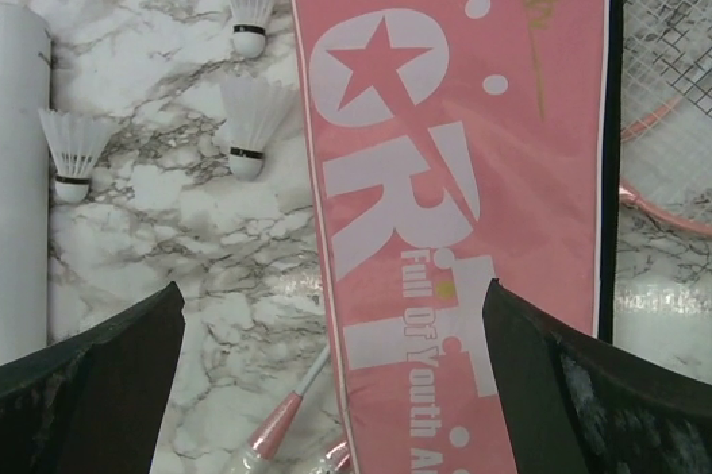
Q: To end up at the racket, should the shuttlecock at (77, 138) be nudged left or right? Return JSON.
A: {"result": "right"}
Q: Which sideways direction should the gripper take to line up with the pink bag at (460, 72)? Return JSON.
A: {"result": "right"}
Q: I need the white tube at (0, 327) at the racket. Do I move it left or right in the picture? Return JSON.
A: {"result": "right"}
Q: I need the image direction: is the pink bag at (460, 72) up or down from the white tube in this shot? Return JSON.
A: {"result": "up"}
